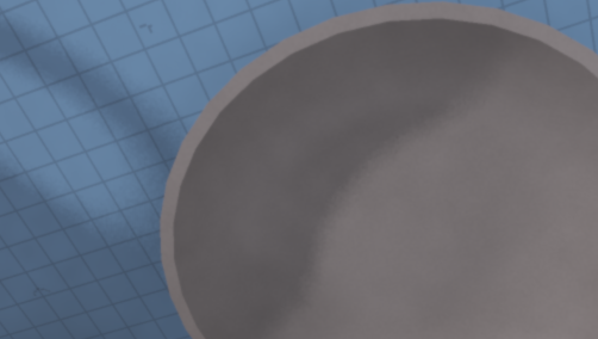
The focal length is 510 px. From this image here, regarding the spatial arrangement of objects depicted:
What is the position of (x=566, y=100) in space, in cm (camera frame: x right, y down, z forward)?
(5.9, -1.5, 10.6)

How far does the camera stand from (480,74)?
0.363ft

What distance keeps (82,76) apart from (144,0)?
26 mm

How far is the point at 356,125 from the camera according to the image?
126 mm

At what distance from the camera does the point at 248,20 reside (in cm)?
12.3

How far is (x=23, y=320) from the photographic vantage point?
16.8 cm

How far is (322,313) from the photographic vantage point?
14.8 cm

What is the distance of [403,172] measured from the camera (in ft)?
0.427

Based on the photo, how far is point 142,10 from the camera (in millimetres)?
125

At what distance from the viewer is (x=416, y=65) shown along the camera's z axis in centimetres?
11.2

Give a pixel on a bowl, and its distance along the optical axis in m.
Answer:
(417, 221), 0.135 m

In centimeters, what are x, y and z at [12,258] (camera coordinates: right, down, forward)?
(-8.3, 2.6, 15.9)
